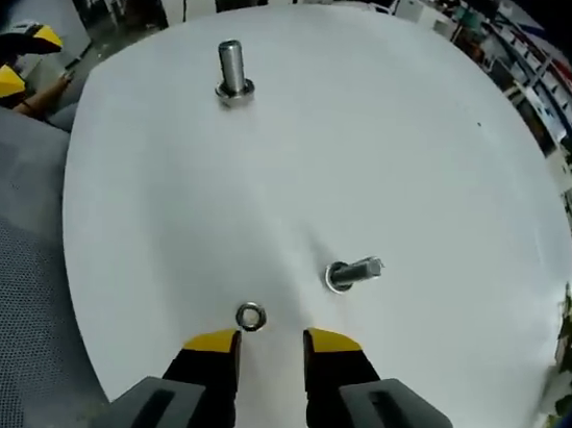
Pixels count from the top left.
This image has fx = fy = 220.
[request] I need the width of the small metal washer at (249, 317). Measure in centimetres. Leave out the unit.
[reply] 2.0
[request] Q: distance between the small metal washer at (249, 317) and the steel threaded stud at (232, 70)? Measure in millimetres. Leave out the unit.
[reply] 195
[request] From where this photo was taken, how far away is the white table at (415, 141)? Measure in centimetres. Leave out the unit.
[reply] 17.6
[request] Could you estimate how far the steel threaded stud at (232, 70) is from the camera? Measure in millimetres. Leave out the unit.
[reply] 149
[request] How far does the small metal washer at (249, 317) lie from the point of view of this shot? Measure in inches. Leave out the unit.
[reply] 5.4
